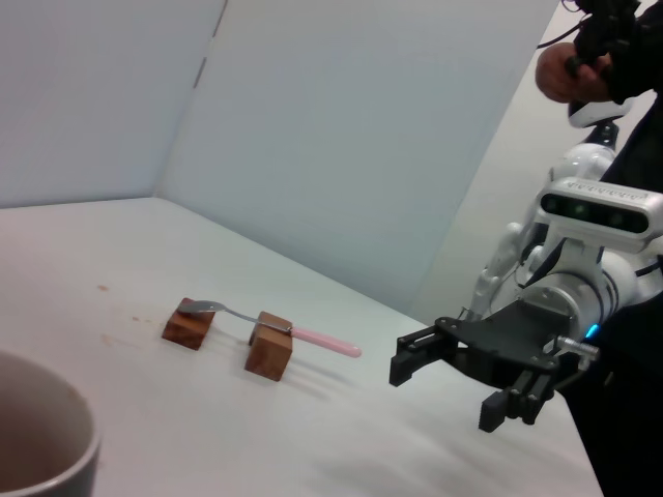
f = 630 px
distance from the spot at (246, 395) to the spot at (83, 132) (cm) = 37.3
the spot at (503, 262) distance from viewpoint (cm) = 225.9
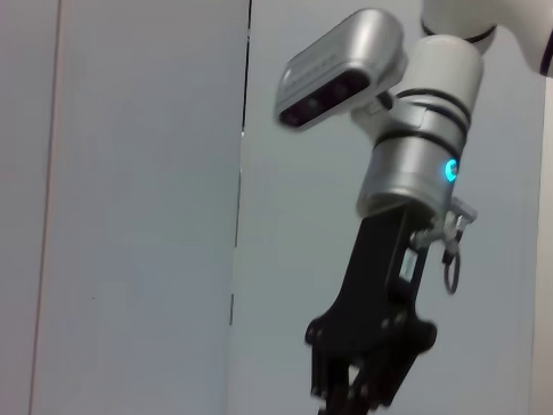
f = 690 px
distance from the spot at (48, 354) to the spot at (159, 333) (cm) = 19.0
the spot at (39, 314) distance from viewpoint (cm) = 59.4
